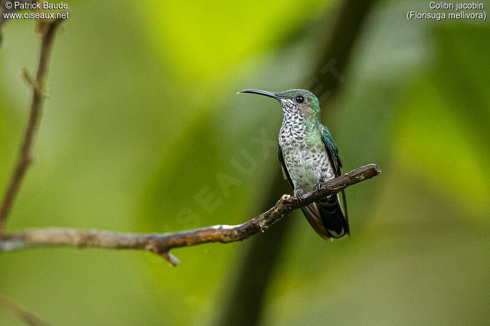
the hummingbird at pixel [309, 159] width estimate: 1.1 in
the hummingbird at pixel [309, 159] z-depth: 14.3 in
